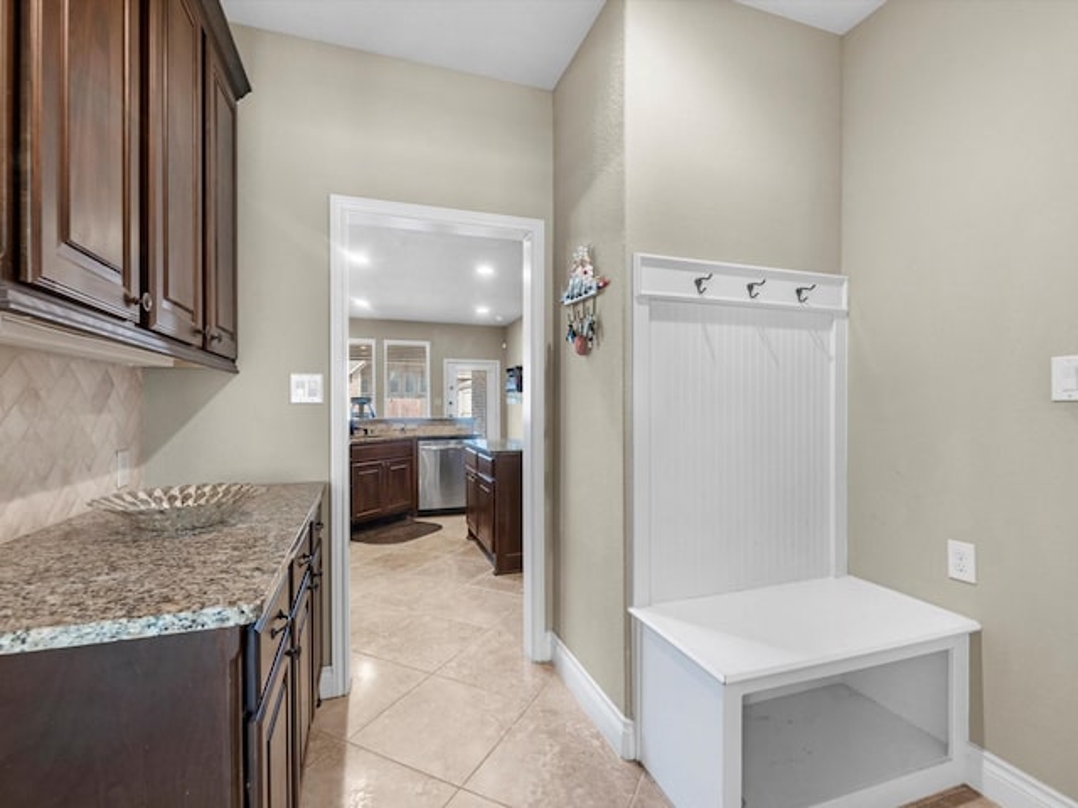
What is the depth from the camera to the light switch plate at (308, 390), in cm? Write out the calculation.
Edges: (289, 388), (323, 388)
True size parallel to the image plane ≈ 14.2 cm
Apparent size = 323 − 289 = 34 px
Focal length ≈ 510 px
Distance from the camera = focal length × true size / apparent size = 510 × 14.2 / 34 = 213.0 cm
